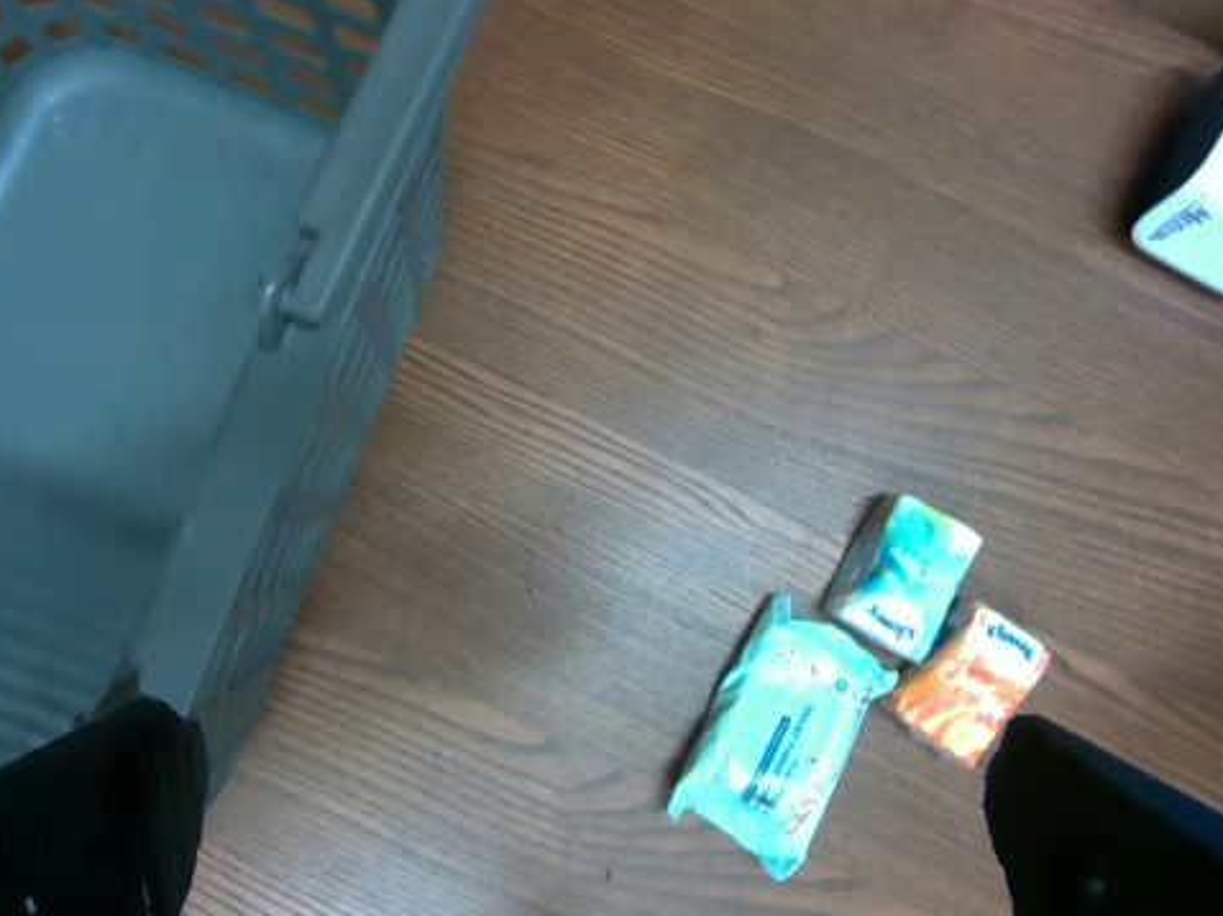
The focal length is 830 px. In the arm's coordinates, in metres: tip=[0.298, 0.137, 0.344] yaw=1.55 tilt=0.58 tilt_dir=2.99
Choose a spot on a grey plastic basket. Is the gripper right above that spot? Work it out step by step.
Grey plastic basket: pixel (106, 195)
Where the gripper would land: (528, 599)
Gap right in the image ≈ -0.222 m
Gap up in the image ≈ 0.202 m
Image right, in the arm's axes = (cos(yaw), sin(yaw)) = (cos(1.55), sin(1.55)) = (0.021, 1.000)
Image up, in the arm's axes = (-sin(yaw), cos(yaw)) = (-1.000, 0.021)
Move = gap right · image right + gap up · image up = -0.222 · (0.021, 1.000) + 0.202 · (-1.000, 0.021) = (-0.207, -0.218) m
Target = tip + move = (0.298, 0.137) + (-0.207, -0.218) = (0.091, -0.081) m
Length of the move = √((-0.207)² + (-0.218)²) = 0.301 m
Lined up (within 0.02 m)? 0.301 ≥ 0.02, so no
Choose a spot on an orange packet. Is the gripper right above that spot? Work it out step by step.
Orange packet: pixel (963, 689)
Where the gripper would land: (528, 599)
Gap right in the image ≈ 0.222 m
Gap up in the image ≈ -0.042 m
Image right, in the arm's axes = (cos(yaw), sin(yaw)) = (cos(1.55), sin(1.55)) = (0.021, 1.000)
Image up, in the arm's axes = (-sin(yaw), cos(yaw)) = (-1.000, 0.021)
Move = gap right · image right + gap up · image up = 0.222 · (0.021, 1.000) + (-0.042) · (-1.000, 0.021) = (0.047, 0.221) m
Target = tip + move = (0.298, 0.137) + (0.047, 0.221) = (0.345, 0.358) m
Length of the move = √(0.047² + 0.221²) = 0.226 m
Lined up (within 0.02 m)? 0.226 ≥ 0.02, so no
